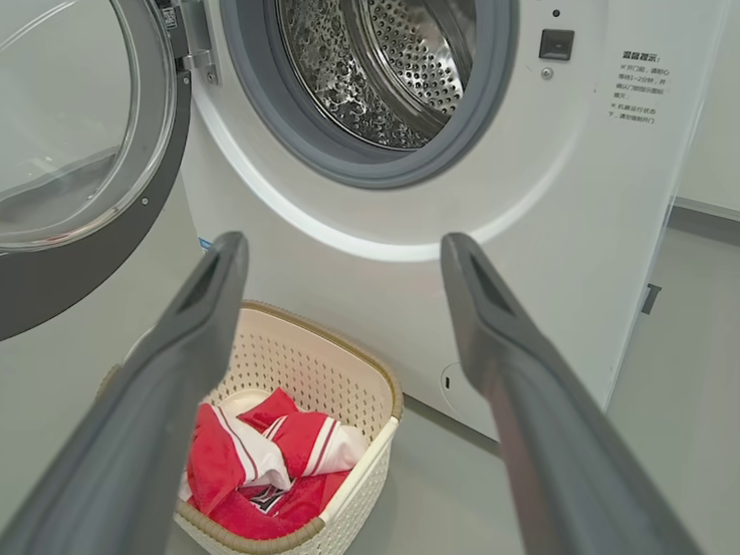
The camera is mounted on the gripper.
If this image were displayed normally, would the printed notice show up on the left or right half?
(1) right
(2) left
(1) right
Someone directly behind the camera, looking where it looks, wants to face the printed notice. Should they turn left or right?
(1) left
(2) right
(2) right
